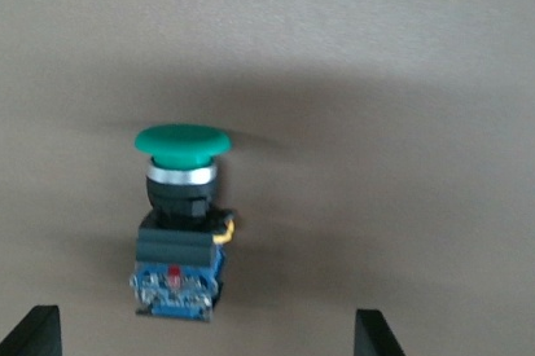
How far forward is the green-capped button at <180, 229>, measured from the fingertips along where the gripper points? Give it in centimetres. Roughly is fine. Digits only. 4
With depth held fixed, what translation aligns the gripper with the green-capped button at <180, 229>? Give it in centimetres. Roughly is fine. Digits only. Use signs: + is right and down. [-2, -2]
